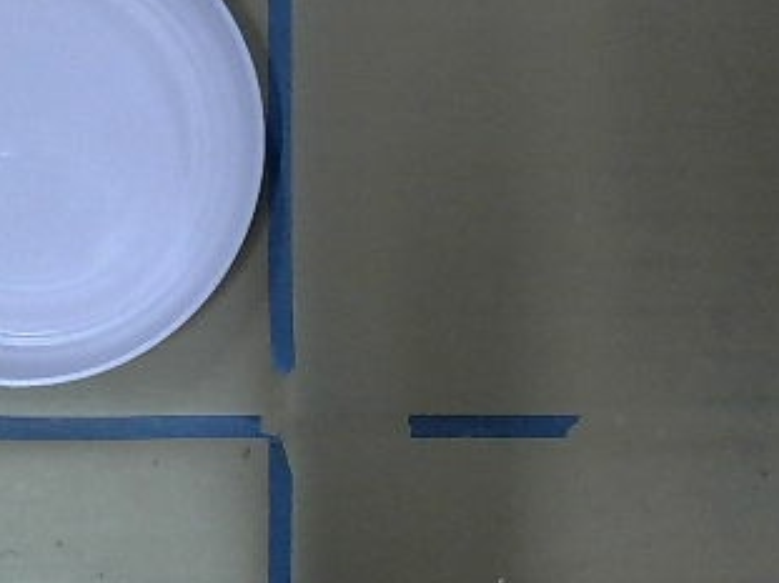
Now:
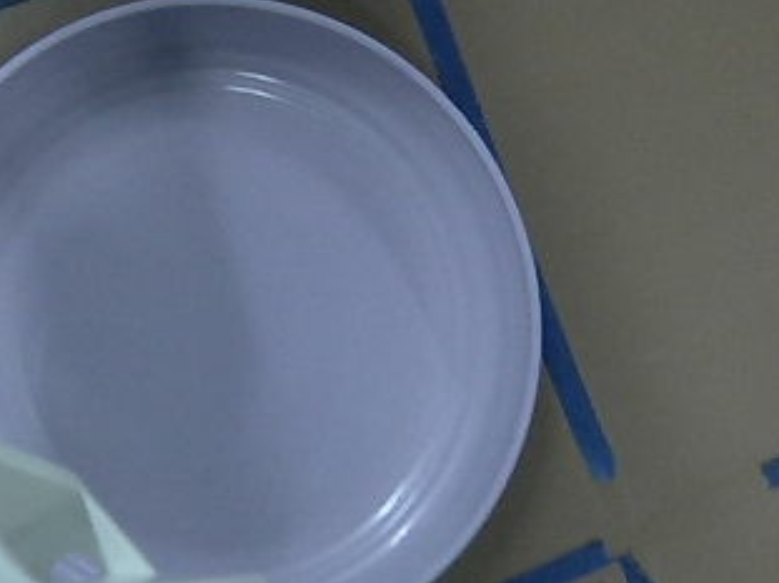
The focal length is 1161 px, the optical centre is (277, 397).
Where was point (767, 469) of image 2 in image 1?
[413, 421]
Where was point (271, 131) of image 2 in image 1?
[124, 21]
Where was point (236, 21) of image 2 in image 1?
out of view
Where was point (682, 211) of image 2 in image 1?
[419, 199]
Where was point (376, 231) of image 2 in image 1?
[174, 121]
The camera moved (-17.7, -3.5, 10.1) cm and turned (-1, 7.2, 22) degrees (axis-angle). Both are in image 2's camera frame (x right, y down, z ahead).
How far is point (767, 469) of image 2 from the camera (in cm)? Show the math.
In image 1: (413, 421)
Lens distortion: small
With the camera's turn undone = (413, 421) rotated by (1, -7.2, -22) degrees = (265, 376)
Disparity in x = 265 - 767 = -502 px
Pixels from centre = 265 - 277 = -12 px
Depth = (focal length · move right - pixels from centre · move ahead) / disparity = (1161 · (-17.7) - (-12) · 10.1) / (-502) = (-20549.7 - (-121.2)) / (-502) = -20428.5 / (-502) = 40.7 cm
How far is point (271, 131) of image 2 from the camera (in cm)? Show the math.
In image 1: (124, 21)
Lens distortion: small
With the camera's turn undone = (124, 21) rotated by (1, -7.2, -22) degrees = (-166, 103)
Disparity in x = -166 - 271 = -437 px
Pixels from centre = -166 - 277 = -443 px
Depth = (focal length · move right - pixels from centre · move ahead) / disparity = (1161 · (-17.7) - (-443) · 10.1) / (-437) = (-20549.7 - (-4474.3)) / (-437) = -16075.4 / (-437) = 36.8 cm
